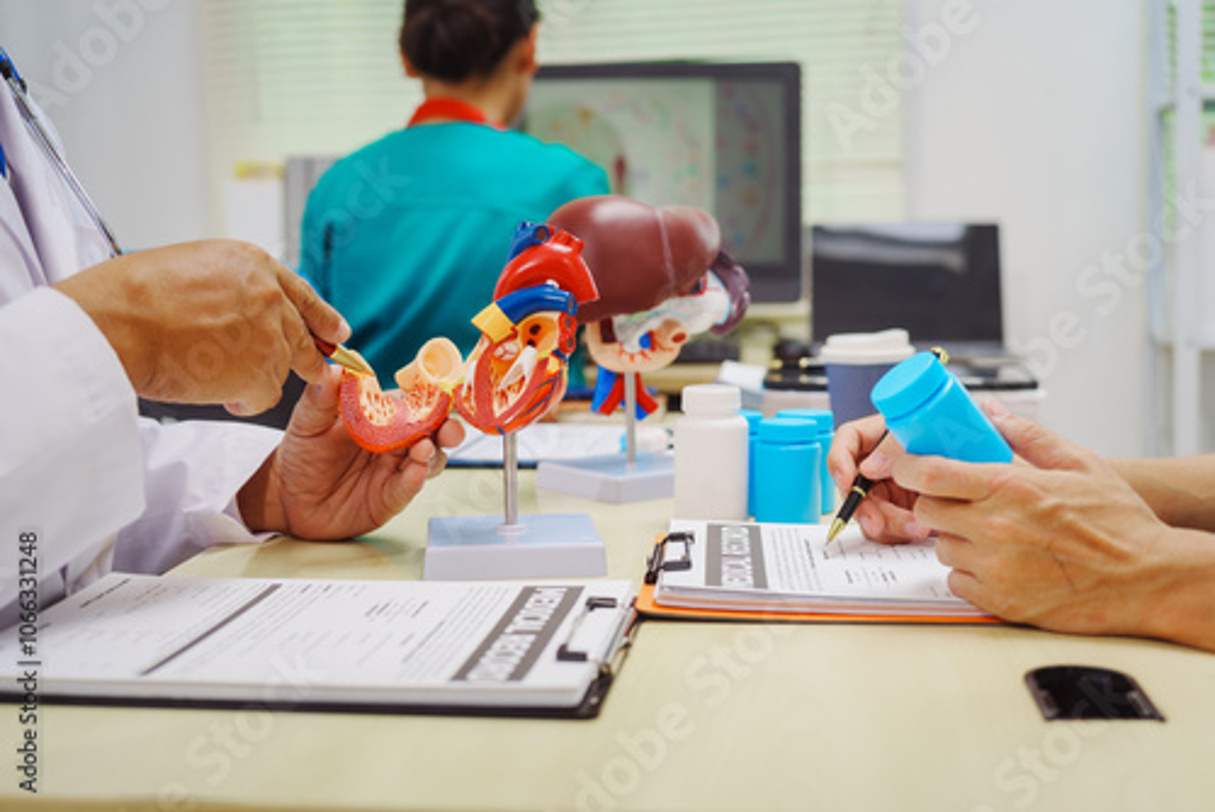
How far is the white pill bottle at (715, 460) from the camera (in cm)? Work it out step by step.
Opposite edges: (711, 383), (710, 520)
Actual size: about 13.2 cm
Size in the image = sqrt((711 - 710)^2 + (520 - 383)^2) = 137 px
Focal length: about 1070 px
Distance = focal length * actual size / size in the image = 1070 * 13.2 / 137 = 103.1 cm
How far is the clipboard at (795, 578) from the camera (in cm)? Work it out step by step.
Opposite edges: (638, 608), (996, 620)
Actual size: about 25.6 cm
Size in the image = sqrt((996 - 638)^2 + (620 - 608)^2) = 358 px
Distance = focal length * actual size / size in the image = 1070 * 25.6 / 358 = 76.5 cm
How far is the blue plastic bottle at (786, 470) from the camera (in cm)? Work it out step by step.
Opposite edges: (786, 417), (786, 522)
Actual size: about 10.1 cm
Size in the image = 522 - 417 = 105 px
Distance = focal length * actual size / size in the image = 1070 * 10.1 / 105 = 102.9 cm
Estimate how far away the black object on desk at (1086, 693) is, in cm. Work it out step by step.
Opposite edges: (1024, 676), (1165, 721)
Actual size: about 8.5 cm
Size in the image = sqrt((1165 - 1024)^2 + (721 - 676)^2) = 148 px
Distance = focal length * actual size / size in the image = 1070 * 8.5 / 148 = 61.5 cm
